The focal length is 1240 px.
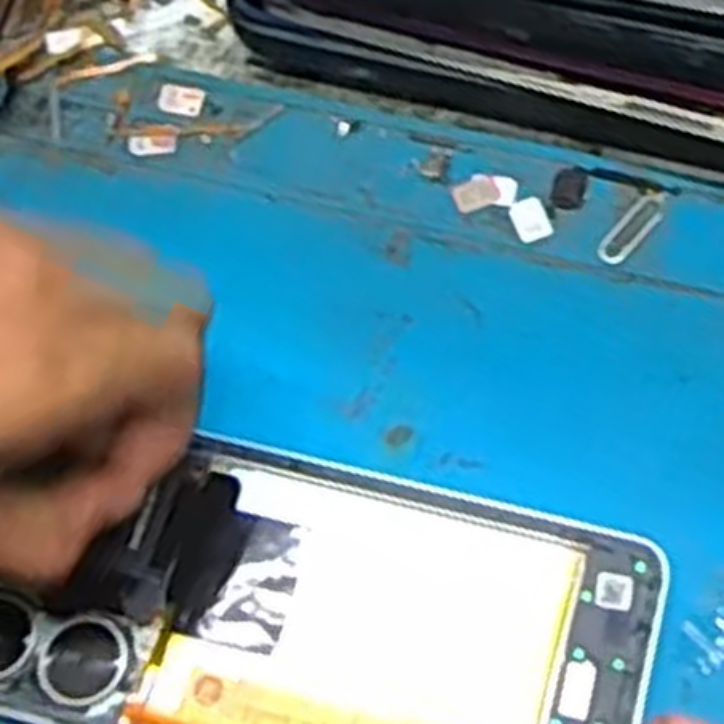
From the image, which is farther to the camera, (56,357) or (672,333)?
(672,333)

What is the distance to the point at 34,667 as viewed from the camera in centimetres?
29.8

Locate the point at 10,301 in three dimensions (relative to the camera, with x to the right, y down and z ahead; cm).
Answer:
(-6.5, -1.1, 24.1)

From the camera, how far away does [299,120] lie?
1.191ft

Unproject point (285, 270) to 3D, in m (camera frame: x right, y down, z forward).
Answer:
(-0.021, -0.025, 0.345)

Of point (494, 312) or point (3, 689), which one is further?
point (494, 312)

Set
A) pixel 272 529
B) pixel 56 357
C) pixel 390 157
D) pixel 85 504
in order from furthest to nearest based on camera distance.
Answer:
1. pixel 390 157
2. pixel 272 529
3. pixel 85 504
4. pixel 56 357

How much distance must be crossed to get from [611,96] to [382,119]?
7.3 cm

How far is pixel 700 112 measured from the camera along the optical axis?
31.1 centimetres

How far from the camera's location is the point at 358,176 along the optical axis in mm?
354

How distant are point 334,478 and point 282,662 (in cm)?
4.7

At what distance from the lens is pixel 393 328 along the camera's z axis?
13.22 inches

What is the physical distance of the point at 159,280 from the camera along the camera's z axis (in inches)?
10.90

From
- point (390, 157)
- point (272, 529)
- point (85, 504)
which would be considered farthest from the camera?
point (390, 157)

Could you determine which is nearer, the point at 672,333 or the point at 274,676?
the point at 274,676

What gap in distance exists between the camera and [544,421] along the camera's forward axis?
0.319 meters

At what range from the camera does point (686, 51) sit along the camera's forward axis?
0.946 feet

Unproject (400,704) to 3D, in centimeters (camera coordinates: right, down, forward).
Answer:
(0.9, 8.0, 28.7)

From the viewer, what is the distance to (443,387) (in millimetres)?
326

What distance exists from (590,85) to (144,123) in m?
0.131

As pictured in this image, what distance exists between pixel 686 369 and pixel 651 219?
0.149ft

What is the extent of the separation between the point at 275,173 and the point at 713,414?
0.140 meters

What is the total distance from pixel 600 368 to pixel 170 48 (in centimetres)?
16.3
